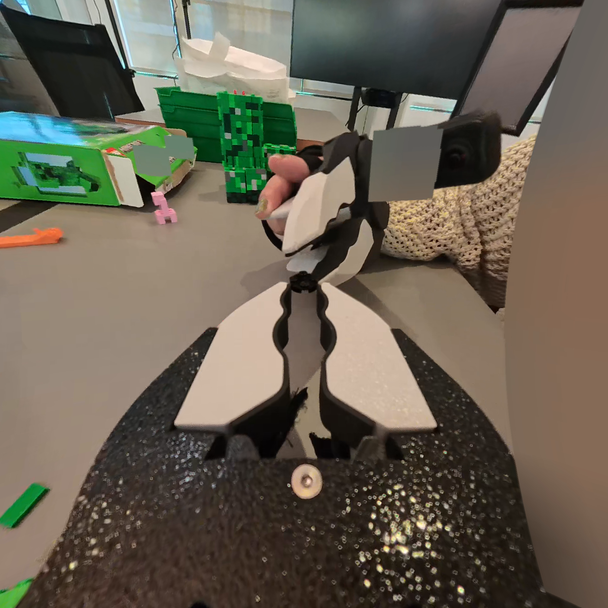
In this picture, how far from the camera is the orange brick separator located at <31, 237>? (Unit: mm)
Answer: The depth of the orange brick separator located at <31, 237> is 286 millimeters.
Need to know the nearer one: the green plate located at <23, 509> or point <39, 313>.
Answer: From the camera's viewpoint, the closer of the green plate located at <23, 509> and point <39, 313> is the green plate located at <23, 509>.
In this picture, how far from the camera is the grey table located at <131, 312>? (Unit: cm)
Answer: Measured from the camera, the grey table located at <131, 312> is 22.4 centimeters away.
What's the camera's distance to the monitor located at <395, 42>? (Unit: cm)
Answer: Seen from the camera, the monitor located at <395, 42> lies at a depth of 210.7 centimeters.
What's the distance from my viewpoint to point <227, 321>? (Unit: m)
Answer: The depth of point <227, 321> is 0.098 meters.
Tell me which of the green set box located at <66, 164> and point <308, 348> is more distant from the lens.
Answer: When the green set box located at <66, 164> and point <308, 348> are compared by camera distance, the farther is the green set box located at <66, 164>.
